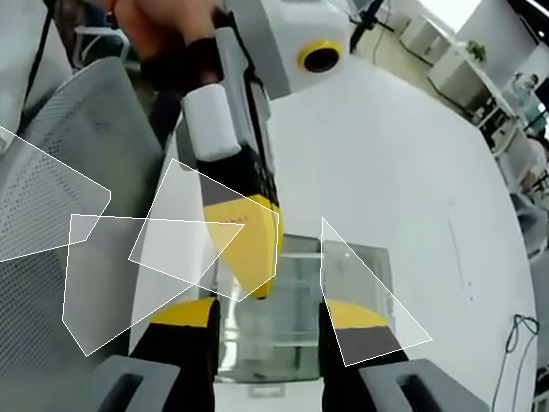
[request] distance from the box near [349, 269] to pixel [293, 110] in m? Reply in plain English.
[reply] Approximately 0.297 meters.
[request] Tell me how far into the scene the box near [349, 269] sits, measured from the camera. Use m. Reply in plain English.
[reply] That's 0.316 meters.
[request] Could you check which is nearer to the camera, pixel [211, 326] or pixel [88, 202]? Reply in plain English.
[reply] Pixel [211, 326] is in front.
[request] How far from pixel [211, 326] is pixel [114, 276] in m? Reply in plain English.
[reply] I'd say 0.234 meters.
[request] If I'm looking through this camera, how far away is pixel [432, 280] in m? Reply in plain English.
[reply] Maybe 0.394 meters.
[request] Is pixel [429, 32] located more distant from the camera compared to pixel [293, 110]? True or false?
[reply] True
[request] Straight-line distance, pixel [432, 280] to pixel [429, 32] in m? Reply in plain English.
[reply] I'd say 4.707 meters.
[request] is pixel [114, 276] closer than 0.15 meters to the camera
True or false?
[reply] False
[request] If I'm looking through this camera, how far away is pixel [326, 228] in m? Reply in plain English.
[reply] 0.364 meters or so.
